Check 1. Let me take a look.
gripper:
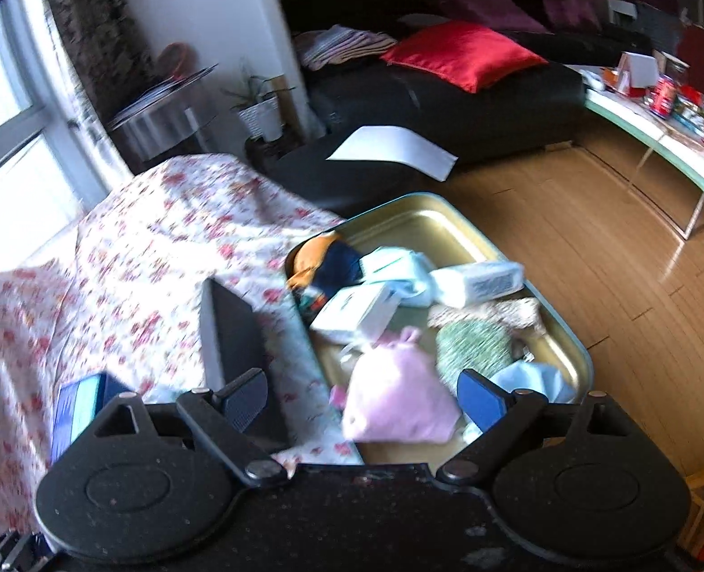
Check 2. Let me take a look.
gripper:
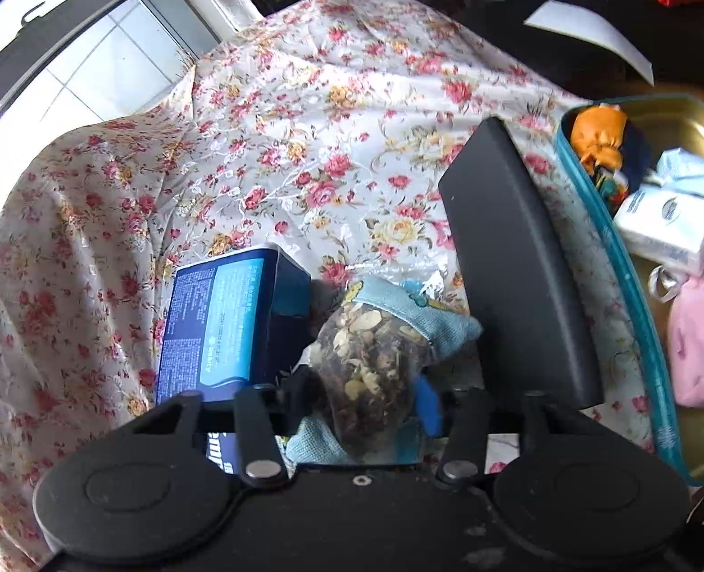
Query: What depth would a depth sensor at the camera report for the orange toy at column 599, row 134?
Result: Estimated at 16.9 cm.
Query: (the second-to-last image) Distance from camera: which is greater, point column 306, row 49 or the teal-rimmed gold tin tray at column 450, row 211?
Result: It's point column 306, row 49.
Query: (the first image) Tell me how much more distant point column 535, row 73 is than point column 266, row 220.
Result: About 32.2 cm.
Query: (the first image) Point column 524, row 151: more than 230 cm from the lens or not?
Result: no
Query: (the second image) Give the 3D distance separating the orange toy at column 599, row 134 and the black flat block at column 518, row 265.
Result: Around 13.9 cm.
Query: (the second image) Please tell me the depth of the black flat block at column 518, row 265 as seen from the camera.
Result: It's about 14.0 cm away.
